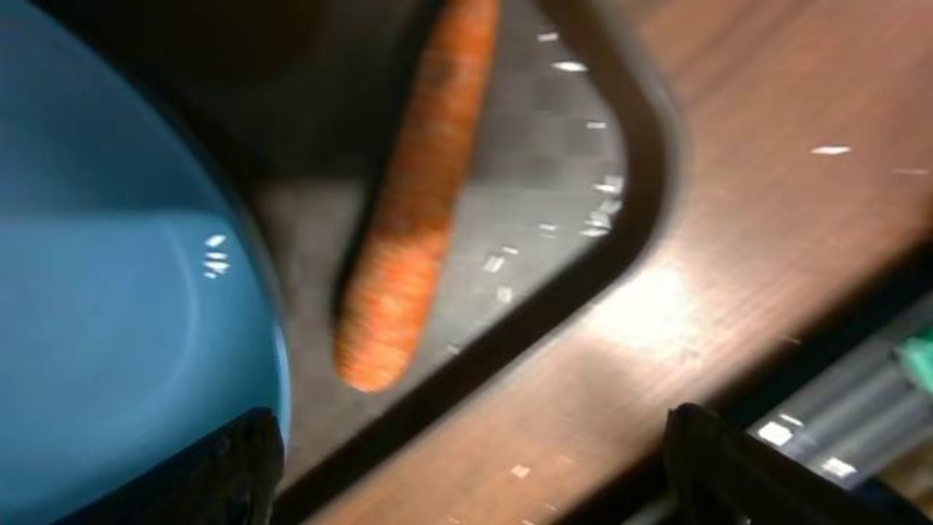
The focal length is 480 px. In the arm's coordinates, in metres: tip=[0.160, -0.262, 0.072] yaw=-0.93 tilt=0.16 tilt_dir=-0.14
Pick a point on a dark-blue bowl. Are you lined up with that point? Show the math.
Dark-blue bowl: at (118, 292)
Going straight down, the gripper lands at: (442, 285)
Gap right in the picture ≈ -0.107 m
Gap up in the picture ≈ 0.002 m
Picture right, in the arm's axes = (cos(yaw), sin(yaw)) = (cos(-0.93), sin(-0.93)) = (0.598, -0.802)
Picture up, in the arm's axes = (-sin(yaw), cos(yaw)) = (0.802, 0.598)
Move = gap right × picture right + gap up × picture up = -0.107 × (0.598, -0.802) + 0.002 × (0.802, 0.598) = (-0.062, 0.087) m
Goal = tip + move = (0.160, -0.262) + (-0.062, 0.087) = (0.098, -0.175) m
Distance to move = √((-0.062)² + 0.087²) = 0.107 m
Lined up (within 0.02 m)? 0.107 ≥ 0.02, so no
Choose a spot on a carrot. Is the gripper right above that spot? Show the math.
Carrot: at (408, 232)
Going straight down, the gripper lands at: (442, 285)
Gap right in the picture ≈ -0.011 m
Gap up in the picture ≈ 0.026 m
Picture right, in the arm's axes = (cos(yaw), sin(yaw)) = (cos(-0.93), sin(-0.93)) = (0.598, -0.802)
Picture up, in the arm's axes = (-sin(yaw), cos(yaw)) = (0.802, 0.598)
Move = gap right × picture right + gap up × picture up = -0.011 × (0.598, -0.802) + 0.026 × (0.802, 0.598) = (0.014, 0.024) m
Goal = tip + move = (0.160, -0.262) + (0.014, 0.024) = (0.174, -0.238) m
Distance to move = √(0.014² + 0.024²) = 0.028 m
Lined up (within 0.02 m)? 0.028 ≥ 0.02, so no
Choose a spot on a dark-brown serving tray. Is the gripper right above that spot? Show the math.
Dark-brown serving tray: at (640, 190)
Going straight down, the gripper lands at: (442, 285)
Gap right in the picture ≈ 0.066 m
Gap up in the picture ≈ 0.035 m
Picture right, in the arm's axes = (cos(yaw), sin(yaw)) = (cos(-0.93), sin(-0.93)) = (0.598, -0.802)
Picture up, in the arm's axes = (-sin(yaw), cos(yaw)) = (0.802, 0.598)
Move = gap right × picture right + gap up × picture up = 0.066 × (0.598, -0.802) + 0.035 × (0.802, 0.598) = (0.068, -0.032) m
Goal = tip + move = (0.160, -0.262) + (0.068, -0.032) = (0.228, -0.294) m
Distance to move = √(0.068² + (-0.032)²) = 0.075 m
Lined up (within 0.02 m)? 0.075 ≥ 0.02, so no
